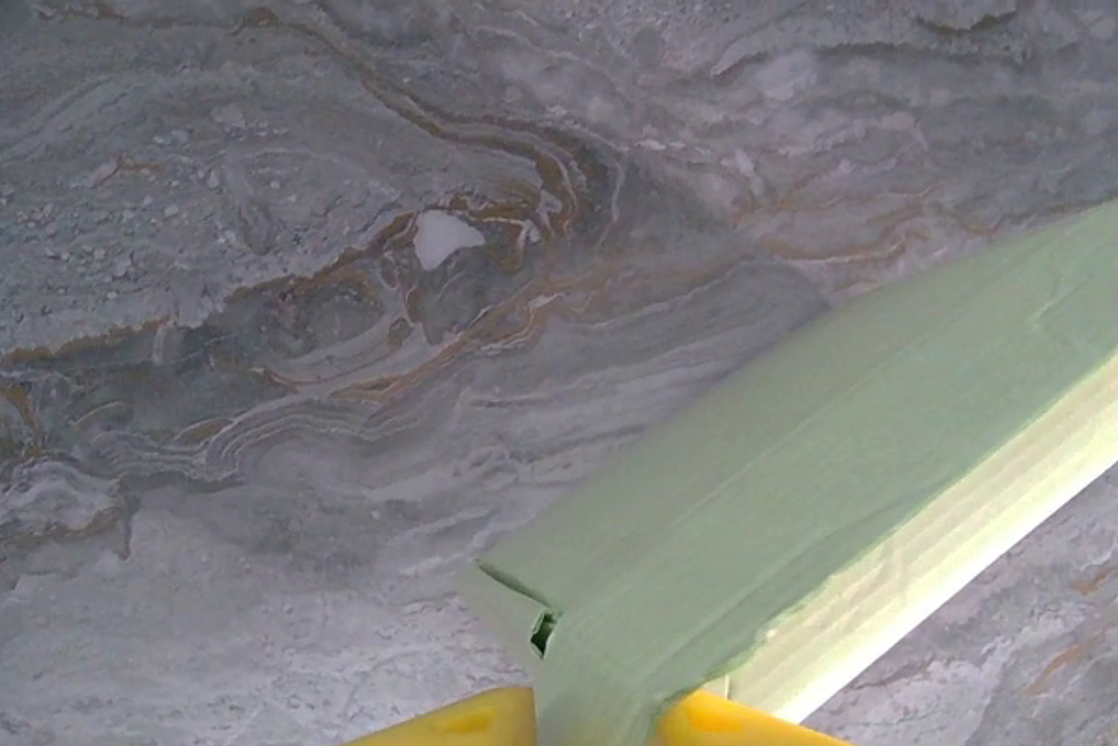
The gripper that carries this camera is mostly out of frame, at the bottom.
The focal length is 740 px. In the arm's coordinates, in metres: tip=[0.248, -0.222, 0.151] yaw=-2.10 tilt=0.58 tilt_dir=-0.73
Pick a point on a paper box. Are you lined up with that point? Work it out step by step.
Paper box: pixel (849, 468)
Spot straight below the gripper: (585, 726)
Gap right in the image: about 0.041 m
Gap up in the image: about 0.033 m
Image right, in the arm's axes = (cos(yaw), sin(yaw)) = (cos(-2.10), sin(-2.10)) = (-0.505, -0.863)
Image up, in the arm's axes = (-sin(yaw), cos(yaw)) = (0.863, -0.505)
Move = gap right * image right + gap up * image up = 0.041 * (-0.505, -0.863) + 0.033 * (0.863, -0.505) = (0.008, -0.052) m
New position = tip + move = (0.248, -0.222) + (0.008, -0.052) = (0.256, -0.274) m
Distance to move = sqrt(0.008^2 + (-0.052)^2) = 0.053 m
Lined up (within 0.02 m)? 0.053 >= 0.02, so no
